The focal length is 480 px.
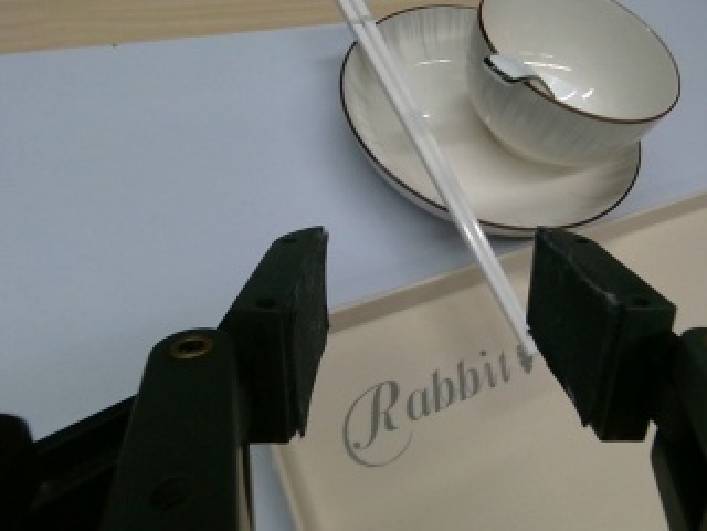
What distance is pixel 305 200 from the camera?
0.858 feet

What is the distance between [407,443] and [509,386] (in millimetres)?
56

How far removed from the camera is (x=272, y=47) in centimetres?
32.4

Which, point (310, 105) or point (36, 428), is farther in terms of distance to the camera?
point (310, 105)

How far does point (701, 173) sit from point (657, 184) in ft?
0.142

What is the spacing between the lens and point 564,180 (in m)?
0.278

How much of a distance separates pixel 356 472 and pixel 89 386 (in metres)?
0.112

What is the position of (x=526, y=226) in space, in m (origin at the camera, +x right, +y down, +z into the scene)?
(0.094, -0.021, 0.251)

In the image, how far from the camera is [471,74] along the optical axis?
25.4 centimetres

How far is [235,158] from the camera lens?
272 mm

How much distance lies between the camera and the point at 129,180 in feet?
0.831

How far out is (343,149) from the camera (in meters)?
0.284

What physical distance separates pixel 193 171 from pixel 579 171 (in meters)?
0.223

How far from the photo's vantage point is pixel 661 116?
0.222m

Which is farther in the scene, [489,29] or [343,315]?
[489,29]

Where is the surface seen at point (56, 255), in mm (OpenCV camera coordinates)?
(-132, -4, 226)

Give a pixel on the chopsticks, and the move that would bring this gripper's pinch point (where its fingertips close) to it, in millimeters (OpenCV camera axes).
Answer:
(449, 189), offset (26, -44, 116)

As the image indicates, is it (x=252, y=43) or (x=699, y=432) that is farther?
(x=252, y=43)
